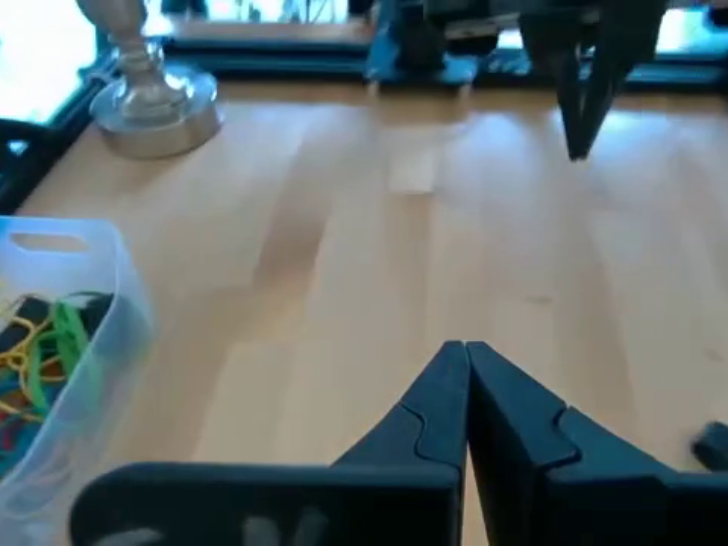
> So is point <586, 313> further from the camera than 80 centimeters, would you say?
No.
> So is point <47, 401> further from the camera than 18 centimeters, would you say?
Yes.
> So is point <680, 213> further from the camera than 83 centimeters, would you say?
No.
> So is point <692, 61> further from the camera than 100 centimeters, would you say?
No.
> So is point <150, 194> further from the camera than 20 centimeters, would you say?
Yes.
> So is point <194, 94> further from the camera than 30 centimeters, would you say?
Yes.
